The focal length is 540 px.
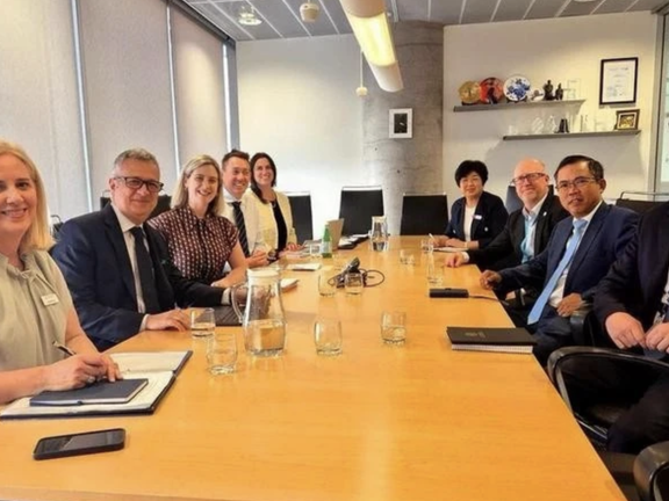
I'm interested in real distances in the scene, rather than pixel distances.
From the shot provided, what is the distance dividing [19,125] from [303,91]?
3944mm

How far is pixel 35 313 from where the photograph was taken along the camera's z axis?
1.35m

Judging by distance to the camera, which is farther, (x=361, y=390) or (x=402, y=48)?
(x=402, y=48)

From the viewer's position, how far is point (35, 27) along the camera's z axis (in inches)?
134

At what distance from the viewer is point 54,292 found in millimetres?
1429

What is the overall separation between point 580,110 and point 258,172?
12.9 ft

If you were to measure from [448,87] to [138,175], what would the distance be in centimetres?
503

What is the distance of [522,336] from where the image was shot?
142 centimetres

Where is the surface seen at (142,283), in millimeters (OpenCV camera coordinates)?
(-714, 123, 1961)

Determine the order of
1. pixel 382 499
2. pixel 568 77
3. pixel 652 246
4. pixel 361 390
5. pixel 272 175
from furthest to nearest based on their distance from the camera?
pixel 568 77 → pixel 272 175 → pixel 652 246 → pixel 361 390 → pixel 382 499

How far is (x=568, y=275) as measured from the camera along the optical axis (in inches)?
99.7

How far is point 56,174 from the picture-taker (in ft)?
11.9

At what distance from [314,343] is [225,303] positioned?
0.70 metres

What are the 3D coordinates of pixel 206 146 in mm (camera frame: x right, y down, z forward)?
(-1513, -1222, 6252)

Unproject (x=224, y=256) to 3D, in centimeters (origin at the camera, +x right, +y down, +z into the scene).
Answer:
(-55, 3, 267)

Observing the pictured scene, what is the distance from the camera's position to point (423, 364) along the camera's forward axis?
1.30 m

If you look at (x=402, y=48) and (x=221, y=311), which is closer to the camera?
(x=221, y=311)

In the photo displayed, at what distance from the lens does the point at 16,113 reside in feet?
10.7

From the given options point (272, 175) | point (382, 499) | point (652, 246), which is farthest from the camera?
point (272, 175)

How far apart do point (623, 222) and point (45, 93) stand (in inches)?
138

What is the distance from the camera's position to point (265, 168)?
422 cm

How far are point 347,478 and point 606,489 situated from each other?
14.3 inches

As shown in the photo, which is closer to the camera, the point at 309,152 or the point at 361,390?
the point at 361,390
